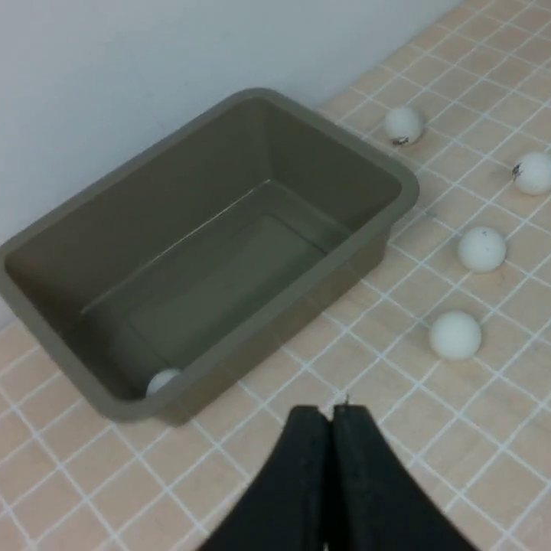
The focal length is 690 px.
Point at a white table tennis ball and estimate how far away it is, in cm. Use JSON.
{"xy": [455, 331], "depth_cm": 53.5}
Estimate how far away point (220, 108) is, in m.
0.64
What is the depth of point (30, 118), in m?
0.55
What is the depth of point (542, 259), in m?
0.61
